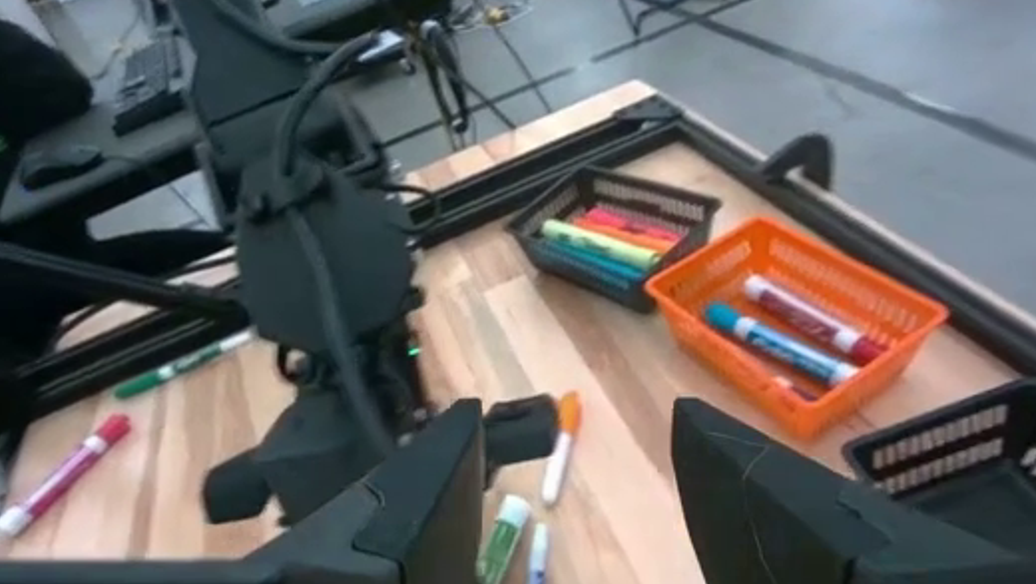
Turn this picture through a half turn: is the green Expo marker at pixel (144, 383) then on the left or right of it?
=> right
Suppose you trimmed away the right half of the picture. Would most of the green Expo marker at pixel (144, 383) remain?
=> yes
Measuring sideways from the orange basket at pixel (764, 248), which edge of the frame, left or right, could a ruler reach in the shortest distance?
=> right
